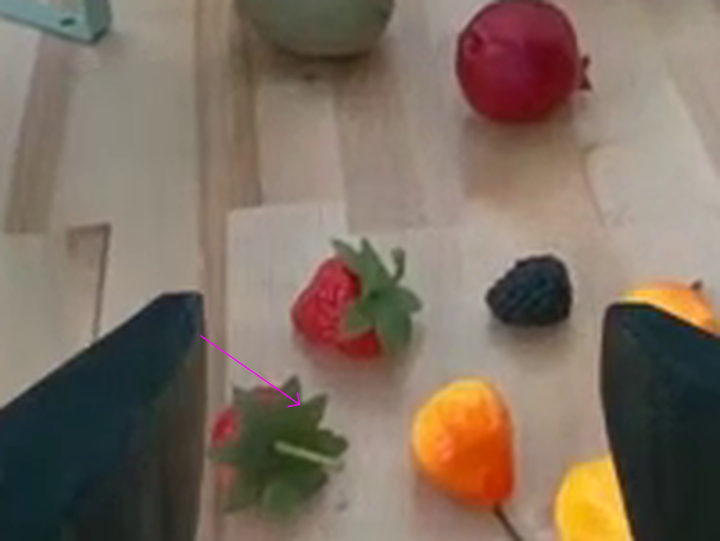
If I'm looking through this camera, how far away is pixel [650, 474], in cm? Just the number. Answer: 9.8
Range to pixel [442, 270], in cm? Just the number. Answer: 40.1
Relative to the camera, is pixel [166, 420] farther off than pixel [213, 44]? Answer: no
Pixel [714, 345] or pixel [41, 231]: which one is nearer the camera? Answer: pixel [714, 345]
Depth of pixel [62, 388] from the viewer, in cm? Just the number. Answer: 8.5
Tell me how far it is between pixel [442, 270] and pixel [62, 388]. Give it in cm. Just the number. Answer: 32.1
